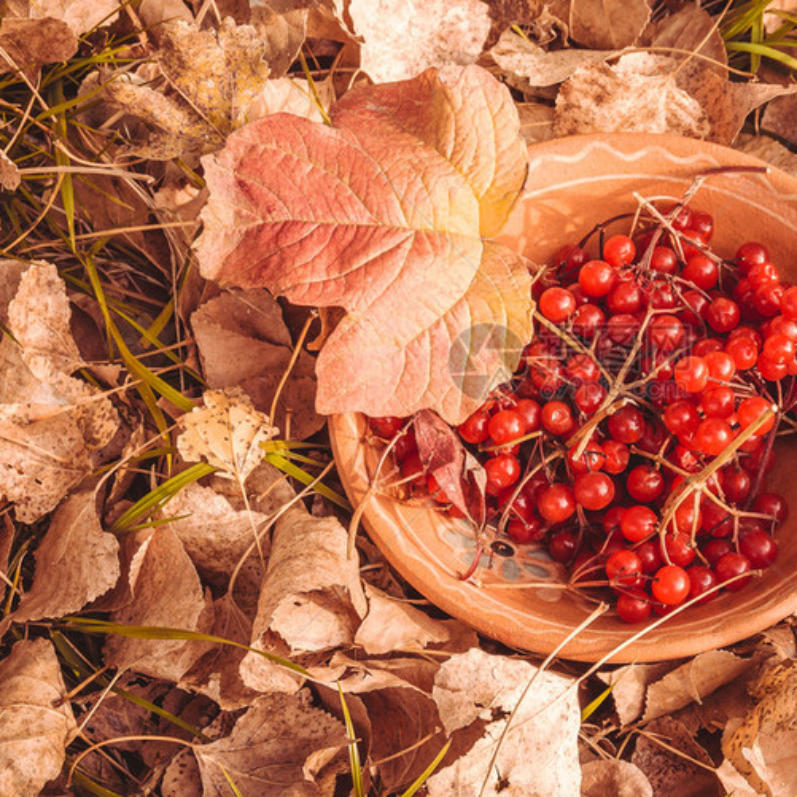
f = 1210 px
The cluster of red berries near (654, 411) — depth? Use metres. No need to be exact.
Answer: 0.30 m
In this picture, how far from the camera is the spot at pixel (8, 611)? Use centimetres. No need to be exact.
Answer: 31 cm
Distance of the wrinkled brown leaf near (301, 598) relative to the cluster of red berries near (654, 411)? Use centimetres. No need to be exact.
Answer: 10 cm
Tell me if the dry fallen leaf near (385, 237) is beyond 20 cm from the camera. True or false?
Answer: True
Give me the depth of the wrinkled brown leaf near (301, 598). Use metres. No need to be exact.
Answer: 0.30 m
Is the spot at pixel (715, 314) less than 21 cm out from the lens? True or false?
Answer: False
